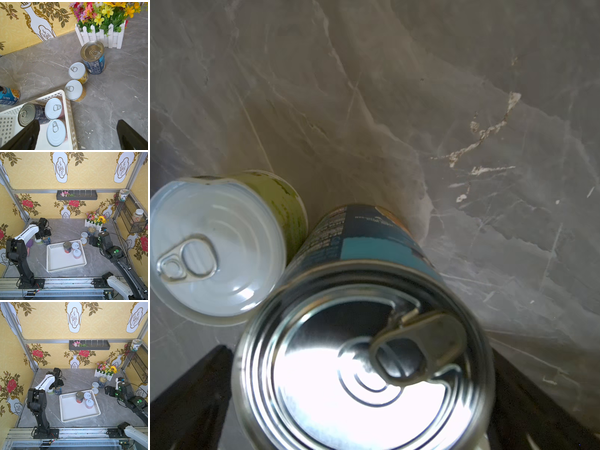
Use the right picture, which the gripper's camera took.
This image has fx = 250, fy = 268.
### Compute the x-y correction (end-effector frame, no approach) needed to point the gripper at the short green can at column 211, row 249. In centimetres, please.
Left 7.1 centimetres, up 1.6 centimetres.

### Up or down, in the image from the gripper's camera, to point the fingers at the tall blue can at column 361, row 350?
Up.

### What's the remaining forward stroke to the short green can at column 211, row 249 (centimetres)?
4.6 centimetres.

